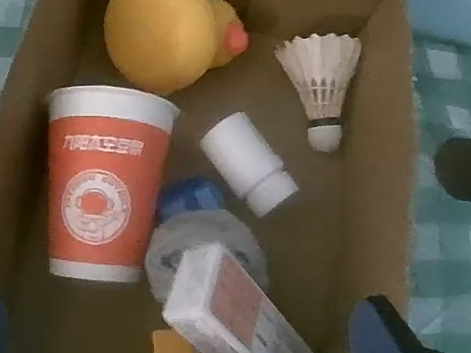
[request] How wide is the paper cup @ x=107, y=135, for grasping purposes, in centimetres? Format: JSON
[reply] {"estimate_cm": 6.2}
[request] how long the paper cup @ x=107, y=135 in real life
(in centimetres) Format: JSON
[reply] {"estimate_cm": 10.5}
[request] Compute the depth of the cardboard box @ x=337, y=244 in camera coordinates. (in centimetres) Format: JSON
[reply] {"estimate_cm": 31.8}
